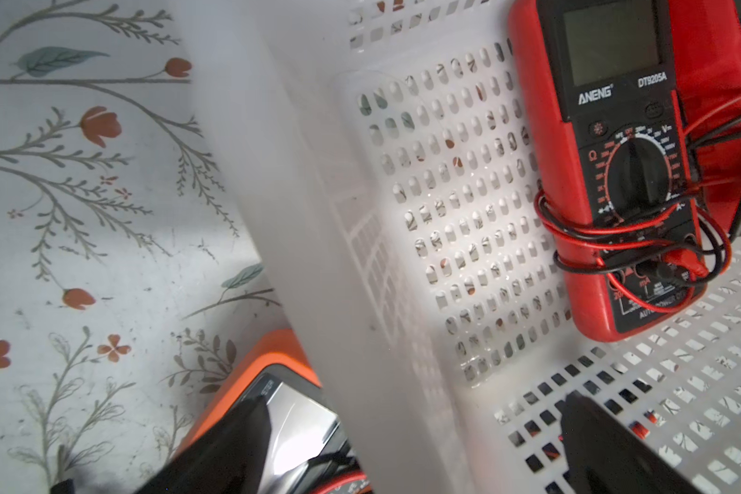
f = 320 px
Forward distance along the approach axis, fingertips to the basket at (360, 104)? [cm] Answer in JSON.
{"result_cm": 11.6}
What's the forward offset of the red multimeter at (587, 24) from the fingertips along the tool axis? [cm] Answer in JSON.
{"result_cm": 12.3}
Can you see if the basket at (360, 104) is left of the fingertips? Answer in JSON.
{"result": true}
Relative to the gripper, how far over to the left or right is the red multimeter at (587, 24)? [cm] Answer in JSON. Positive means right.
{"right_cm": 8.8}
